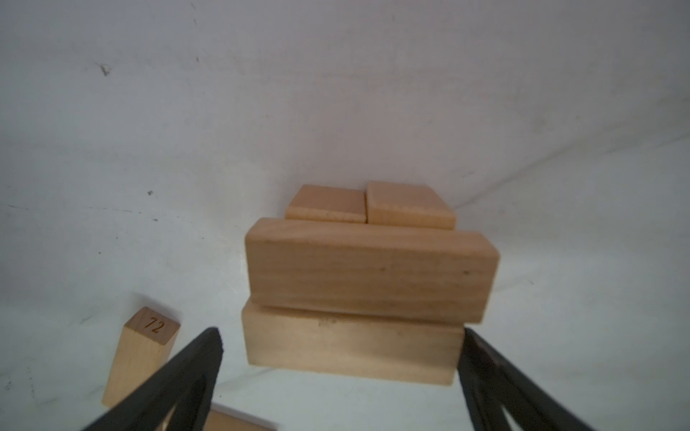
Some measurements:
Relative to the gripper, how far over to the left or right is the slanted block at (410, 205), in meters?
right 0.027 m
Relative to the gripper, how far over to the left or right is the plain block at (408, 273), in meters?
right 0.022 m
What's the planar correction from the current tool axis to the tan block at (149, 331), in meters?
left 0.106 m, down 0.036 m
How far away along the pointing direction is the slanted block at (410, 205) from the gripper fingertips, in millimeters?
14 mm
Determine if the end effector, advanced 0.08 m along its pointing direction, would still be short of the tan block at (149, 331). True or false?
false
